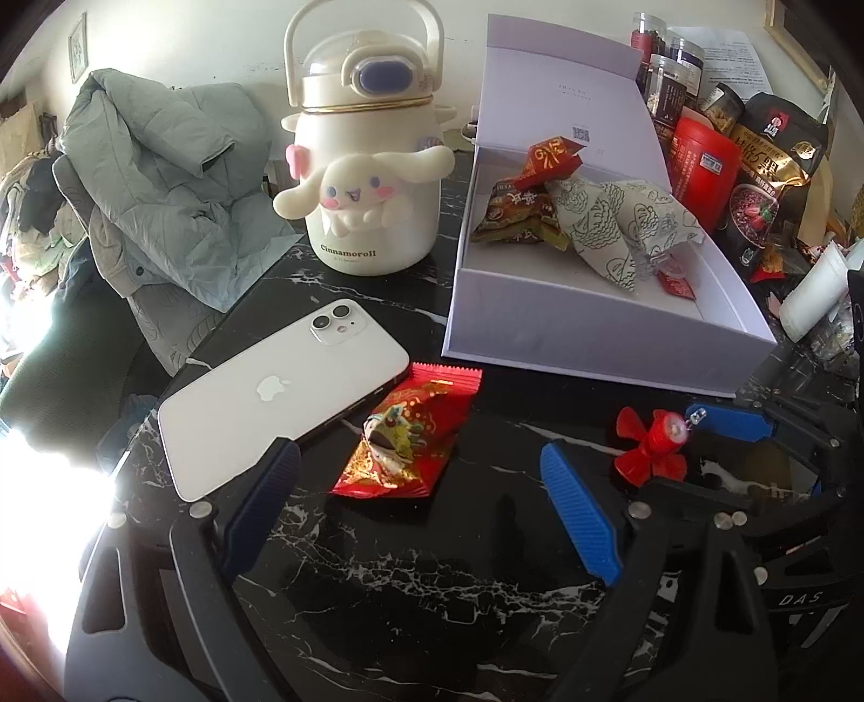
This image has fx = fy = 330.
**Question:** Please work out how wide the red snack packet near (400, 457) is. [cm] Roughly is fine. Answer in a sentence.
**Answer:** To grasp the red snack packet near (400, 457), the gripper must open about 4 cm.

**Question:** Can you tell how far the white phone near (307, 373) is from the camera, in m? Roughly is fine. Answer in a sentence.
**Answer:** The white phone near (307, 373) is at a depth of 0.17 m.

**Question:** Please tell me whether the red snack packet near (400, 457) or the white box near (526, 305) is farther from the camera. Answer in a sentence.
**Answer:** Of the red snack packet near (400, 457) and the white box near (526, 305), the one sitting further away is the white box.

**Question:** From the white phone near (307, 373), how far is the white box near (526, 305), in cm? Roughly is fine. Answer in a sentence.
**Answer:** Measured point to point, the white phone near (307, 373) and the white box near (526, 305) are 12 cm apart.

